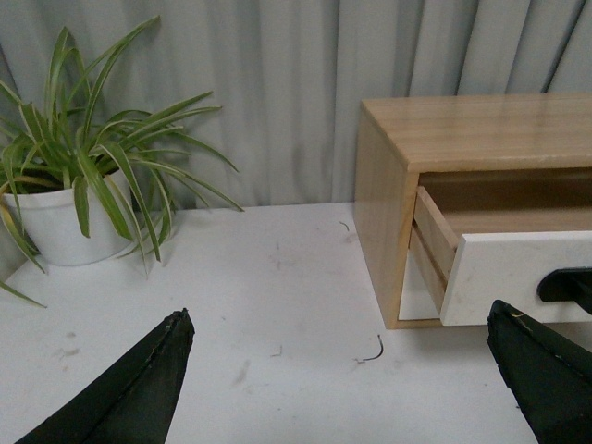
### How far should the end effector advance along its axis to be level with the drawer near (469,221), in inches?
Approx. 10.1 in.

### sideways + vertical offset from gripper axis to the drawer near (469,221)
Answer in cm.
Right: 17.2 cm / down: 11.7 cm.

